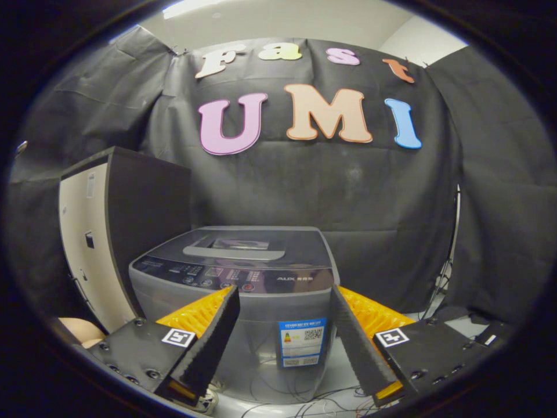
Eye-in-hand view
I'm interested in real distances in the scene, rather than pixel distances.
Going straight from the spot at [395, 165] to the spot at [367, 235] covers 33.2cm.
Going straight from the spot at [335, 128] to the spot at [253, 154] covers 30.3cm.
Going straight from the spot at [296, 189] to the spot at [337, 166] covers 16.8cm.
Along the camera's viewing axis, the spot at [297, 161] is 61.4cm out.
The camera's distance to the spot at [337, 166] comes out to 61.2cm.
